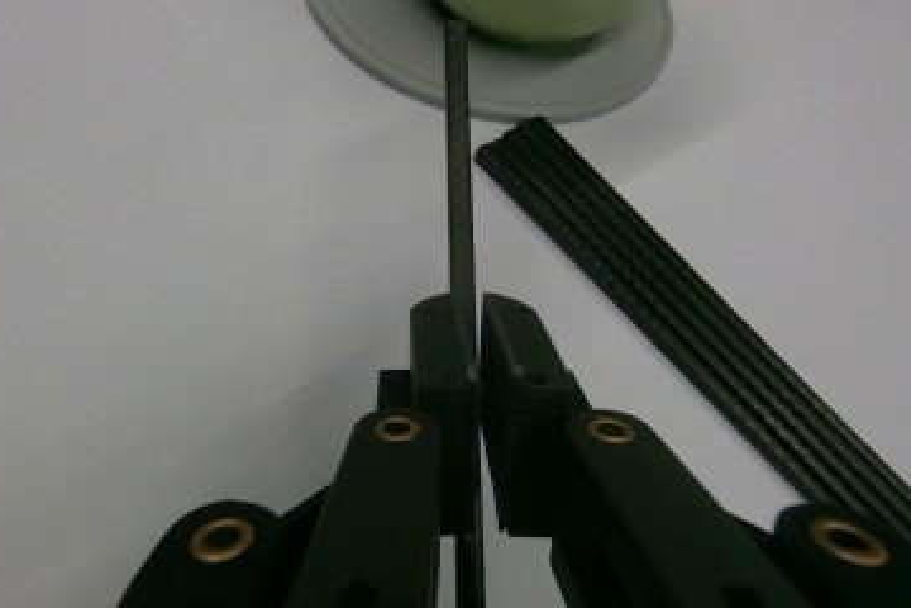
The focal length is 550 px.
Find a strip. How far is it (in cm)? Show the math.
Position in the image: (737, 373)
Endpoints: (504, 136), (891, 526)
Apparent size = √((891 − 504)² + (526 − 136)²) = 549 px
Actual size ≈ 15.9 cm
Distance = focal length × actual size / apparent size = 550 × 15.9 / 549 = 15.9 cm
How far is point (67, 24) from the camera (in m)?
0.193
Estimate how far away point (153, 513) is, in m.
0.127
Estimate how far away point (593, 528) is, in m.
0.064
